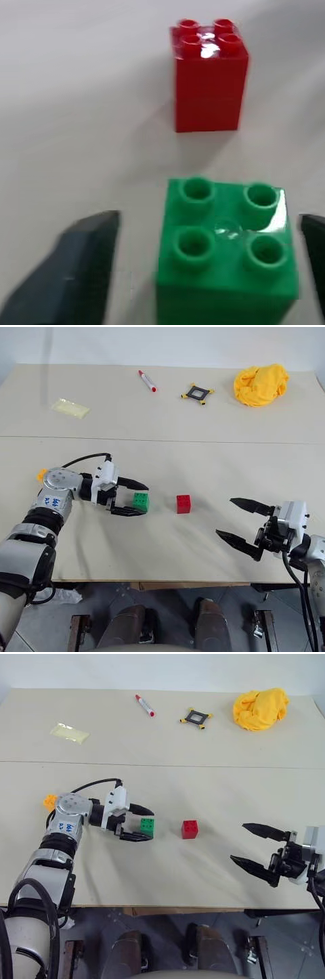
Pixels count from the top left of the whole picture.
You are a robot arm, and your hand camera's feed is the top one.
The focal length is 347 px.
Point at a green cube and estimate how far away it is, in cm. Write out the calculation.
Position in the image: (226, 259)
Edges: (158, 258), (297, 271)
Span in the image = √((297 − 158)² + (271 − 258)²) = 140 px
Physical span ≈ 3.2 cm
Depth = focal length × physical span / span in the image = 347 × 3.2 / 140 = 7.9 cm
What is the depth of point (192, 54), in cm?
14.6
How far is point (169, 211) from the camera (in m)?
0.088
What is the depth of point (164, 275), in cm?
7.8
